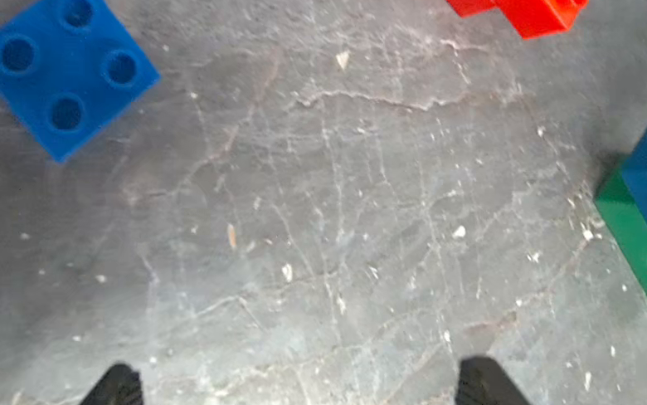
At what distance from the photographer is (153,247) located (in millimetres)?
160

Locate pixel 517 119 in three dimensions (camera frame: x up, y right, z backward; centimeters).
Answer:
(3.3, 7.8, -22.9)

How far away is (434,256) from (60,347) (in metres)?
0.125

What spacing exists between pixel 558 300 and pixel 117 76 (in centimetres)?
19.5

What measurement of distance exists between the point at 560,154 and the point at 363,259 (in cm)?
10.5

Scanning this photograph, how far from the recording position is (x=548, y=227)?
0.240 metres

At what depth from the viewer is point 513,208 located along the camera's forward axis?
0.752 feet

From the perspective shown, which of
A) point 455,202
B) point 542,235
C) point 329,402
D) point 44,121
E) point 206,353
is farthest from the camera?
point 542,235

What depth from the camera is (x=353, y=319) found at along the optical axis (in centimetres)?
19.5

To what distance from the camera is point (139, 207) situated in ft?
0.514

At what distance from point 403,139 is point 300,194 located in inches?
1.77

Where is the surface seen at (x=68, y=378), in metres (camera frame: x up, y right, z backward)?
(-0.041, -0.066, -0.152)

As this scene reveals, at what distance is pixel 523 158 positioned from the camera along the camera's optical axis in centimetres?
23.2

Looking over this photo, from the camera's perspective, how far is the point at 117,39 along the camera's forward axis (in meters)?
0.131

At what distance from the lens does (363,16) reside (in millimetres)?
190

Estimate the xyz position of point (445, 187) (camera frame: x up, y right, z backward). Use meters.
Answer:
(0.007, 0.045, -0.212)

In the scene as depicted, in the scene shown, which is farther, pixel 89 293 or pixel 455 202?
pixel 455 202

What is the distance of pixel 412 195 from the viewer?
0.671 ft

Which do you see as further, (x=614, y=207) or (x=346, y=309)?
(x=614, y=207)

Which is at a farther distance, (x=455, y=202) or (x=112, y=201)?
(x=455, y=202)

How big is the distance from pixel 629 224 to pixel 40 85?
233 mm

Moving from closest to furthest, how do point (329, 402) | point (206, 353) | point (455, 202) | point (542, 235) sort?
1. point (206, 353)
2. point (329, 402)
3. point (455, 202)
4. point (542, 235)

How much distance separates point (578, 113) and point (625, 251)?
61 mm
